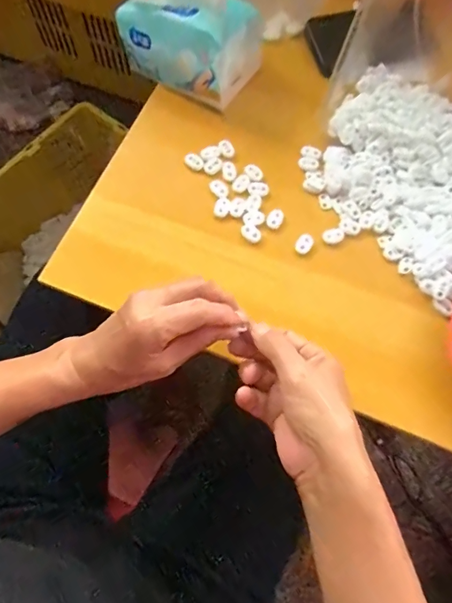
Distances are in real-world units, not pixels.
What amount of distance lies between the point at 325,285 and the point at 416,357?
11.0 centimetres

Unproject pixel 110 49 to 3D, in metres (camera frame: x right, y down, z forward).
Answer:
(-0.281, -0.615, 0.995)

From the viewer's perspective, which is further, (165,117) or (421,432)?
(165,117)

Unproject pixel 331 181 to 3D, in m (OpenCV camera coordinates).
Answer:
(0.115, -0.131, 0.449)

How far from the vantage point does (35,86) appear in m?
1.02

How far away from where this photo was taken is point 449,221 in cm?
42.3

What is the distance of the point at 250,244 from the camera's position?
431 mm

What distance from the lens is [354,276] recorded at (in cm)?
42.1

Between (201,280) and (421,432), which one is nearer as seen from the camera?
(201,280)

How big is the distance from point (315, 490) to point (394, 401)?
15.6 cm

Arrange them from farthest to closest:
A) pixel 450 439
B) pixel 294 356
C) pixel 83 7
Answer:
pixel 83 7 → pixel 450 439 → pixel 294 356

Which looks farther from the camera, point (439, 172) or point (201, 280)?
point (439, 172)

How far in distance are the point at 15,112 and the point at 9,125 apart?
1.60 inches

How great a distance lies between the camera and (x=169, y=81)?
0.48 meters

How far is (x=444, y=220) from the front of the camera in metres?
0.42

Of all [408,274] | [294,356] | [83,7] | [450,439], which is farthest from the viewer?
[83,7]

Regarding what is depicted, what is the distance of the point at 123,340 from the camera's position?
0.31 m

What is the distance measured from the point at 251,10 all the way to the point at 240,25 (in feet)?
0.05

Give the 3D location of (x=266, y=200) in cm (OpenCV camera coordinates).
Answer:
(4.4, -10.8, 44.2)

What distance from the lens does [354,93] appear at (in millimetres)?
472

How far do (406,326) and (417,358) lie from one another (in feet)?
0.11

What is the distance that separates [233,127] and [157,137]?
8.7 centimetres

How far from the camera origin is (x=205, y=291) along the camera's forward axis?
0.32m
